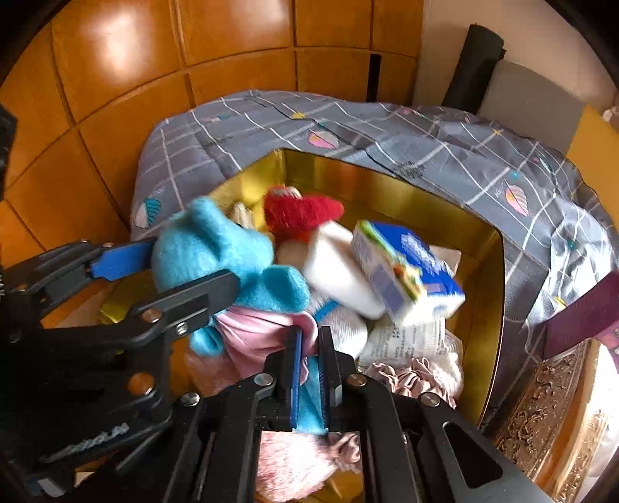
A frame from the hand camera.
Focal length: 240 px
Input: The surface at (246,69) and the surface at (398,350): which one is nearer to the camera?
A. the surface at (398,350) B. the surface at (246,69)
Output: A.
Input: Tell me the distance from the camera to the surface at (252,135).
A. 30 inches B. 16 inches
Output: B.
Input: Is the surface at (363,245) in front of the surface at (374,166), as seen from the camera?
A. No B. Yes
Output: B.
